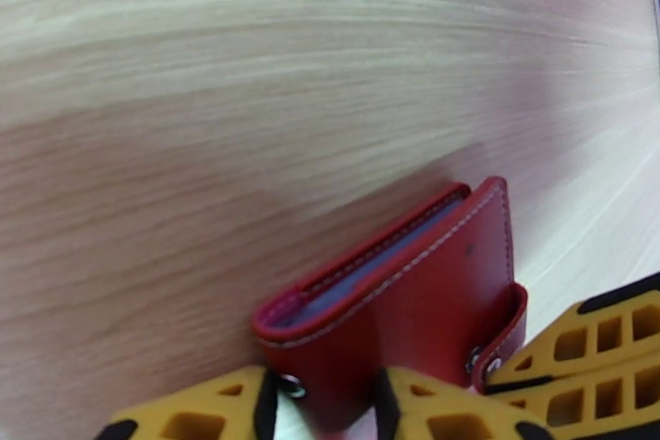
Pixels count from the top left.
What's the spacing between the jaw tips and the wallet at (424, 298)?
A: 1.2 in B: 0.7 in
Answer: A
